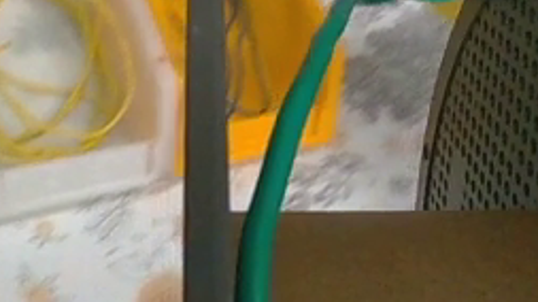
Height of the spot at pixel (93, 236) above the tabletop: 0 mm
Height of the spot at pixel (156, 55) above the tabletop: 78 mm
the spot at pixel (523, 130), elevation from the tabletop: 360 mm
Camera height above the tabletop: 477 mm
